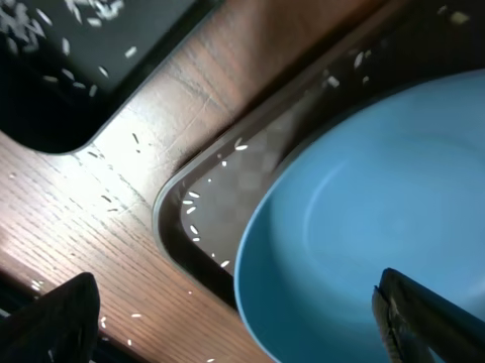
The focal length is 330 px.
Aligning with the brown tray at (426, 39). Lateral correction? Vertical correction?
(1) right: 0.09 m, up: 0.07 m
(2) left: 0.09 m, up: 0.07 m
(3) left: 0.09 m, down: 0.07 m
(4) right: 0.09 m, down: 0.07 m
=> 1
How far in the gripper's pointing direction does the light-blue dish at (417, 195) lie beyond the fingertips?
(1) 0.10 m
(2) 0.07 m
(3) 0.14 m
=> 1
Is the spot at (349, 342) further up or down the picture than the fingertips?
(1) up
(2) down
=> 2
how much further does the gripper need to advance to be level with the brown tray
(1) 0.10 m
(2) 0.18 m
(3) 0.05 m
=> 1
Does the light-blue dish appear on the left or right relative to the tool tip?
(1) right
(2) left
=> 1
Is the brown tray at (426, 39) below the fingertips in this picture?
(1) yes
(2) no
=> 2
